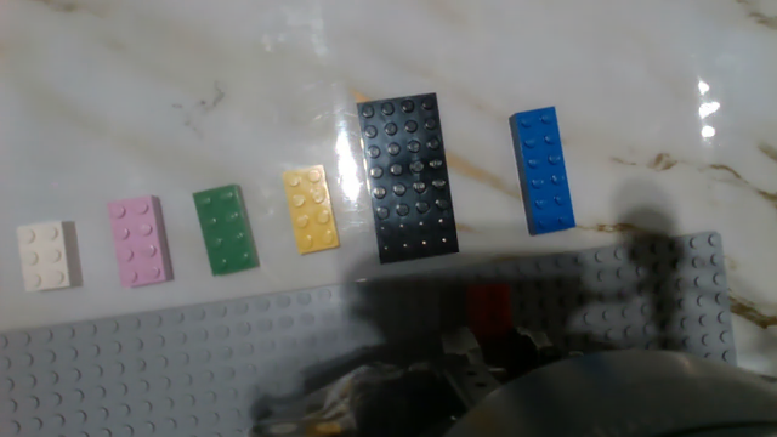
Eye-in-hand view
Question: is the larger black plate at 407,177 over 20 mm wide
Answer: Yes

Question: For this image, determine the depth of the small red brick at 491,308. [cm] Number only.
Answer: 21.3

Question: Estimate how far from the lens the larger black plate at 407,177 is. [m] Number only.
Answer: 0.217

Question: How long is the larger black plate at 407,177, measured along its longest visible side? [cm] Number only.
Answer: 6.4

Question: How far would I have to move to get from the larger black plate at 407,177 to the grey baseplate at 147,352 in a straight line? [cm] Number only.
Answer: 12.0

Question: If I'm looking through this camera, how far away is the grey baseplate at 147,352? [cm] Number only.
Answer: 21.1

